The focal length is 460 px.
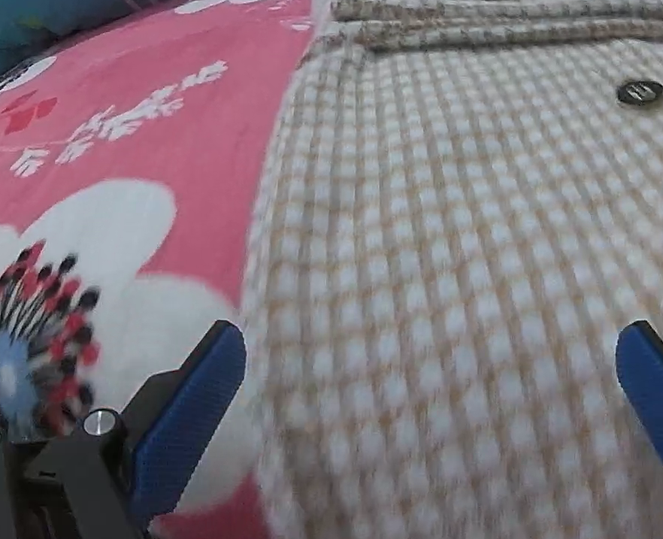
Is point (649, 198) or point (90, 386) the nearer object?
point (649, 198)

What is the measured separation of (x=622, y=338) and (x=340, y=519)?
0.091m

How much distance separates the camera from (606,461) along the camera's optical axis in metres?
0.102

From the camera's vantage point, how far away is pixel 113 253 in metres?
0.197

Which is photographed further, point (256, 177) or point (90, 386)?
point (256, 177)

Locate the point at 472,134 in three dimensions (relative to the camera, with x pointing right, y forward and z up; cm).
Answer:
(6.3, 19.5, 6.0)

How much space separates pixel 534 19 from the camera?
0.238 m

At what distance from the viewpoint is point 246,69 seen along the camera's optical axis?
30.2 centimetres

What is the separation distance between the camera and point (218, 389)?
10.4cm

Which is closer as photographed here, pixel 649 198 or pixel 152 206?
pixel 649 198

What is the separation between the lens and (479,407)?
0.396 feet

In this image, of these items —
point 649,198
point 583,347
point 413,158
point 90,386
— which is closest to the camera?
point 583,347

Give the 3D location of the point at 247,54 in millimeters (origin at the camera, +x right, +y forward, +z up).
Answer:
(-69, 319, 158)

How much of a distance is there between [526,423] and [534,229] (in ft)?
0.234

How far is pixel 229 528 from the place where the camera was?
5.05 inches

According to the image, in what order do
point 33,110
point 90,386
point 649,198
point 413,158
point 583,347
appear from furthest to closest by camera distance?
point 33,110 → point 413,158 → point 90,386 → point 649,198 → point 583,347

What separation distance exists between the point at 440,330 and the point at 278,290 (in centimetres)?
5.5

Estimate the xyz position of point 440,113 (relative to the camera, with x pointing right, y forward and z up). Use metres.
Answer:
(0.051, 0.208, 0.075)

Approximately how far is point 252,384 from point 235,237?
0.217 feet

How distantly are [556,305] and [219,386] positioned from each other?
100 millimetres

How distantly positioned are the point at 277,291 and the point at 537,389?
88 mm

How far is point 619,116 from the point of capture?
18.0 cm

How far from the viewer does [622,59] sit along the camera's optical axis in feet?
0.687
